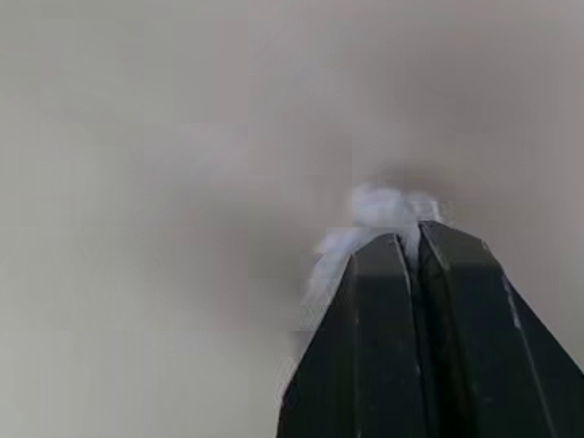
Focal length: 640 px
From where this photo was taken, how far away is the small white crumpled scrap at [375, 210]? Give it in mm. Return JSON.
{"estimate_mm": 117}
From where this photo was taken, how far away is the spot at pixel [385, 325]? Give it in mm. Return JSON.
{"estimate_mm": 66}
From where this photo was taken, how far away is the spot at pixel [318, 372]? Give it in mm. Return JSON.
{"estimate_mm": 65}
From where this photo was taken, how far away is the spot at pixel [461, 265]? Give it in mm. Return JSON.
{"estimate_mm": 73}
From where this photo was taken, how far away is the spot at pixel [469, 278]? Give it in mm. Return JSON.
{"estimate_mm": 71}
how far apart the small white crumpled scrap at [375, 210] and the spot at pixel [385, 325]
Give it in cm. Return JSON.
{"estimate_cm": 5.3}
